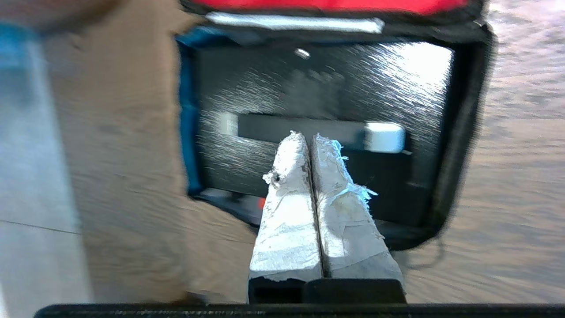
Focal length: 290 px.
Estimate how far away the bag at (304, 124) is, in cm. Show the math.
Physical span ~ 30.4 cm
Edges: (180, 124), (478, 124)
Span in pixels = 478 - 180 = 298 px
Distance = focal length * physical span / span in pixels = 290 * 30.4 / 298 = 29.6 cm
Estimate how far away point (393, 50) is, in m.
0.25
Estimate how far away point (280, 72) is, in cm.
29.6
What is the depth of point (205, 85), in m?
0.33
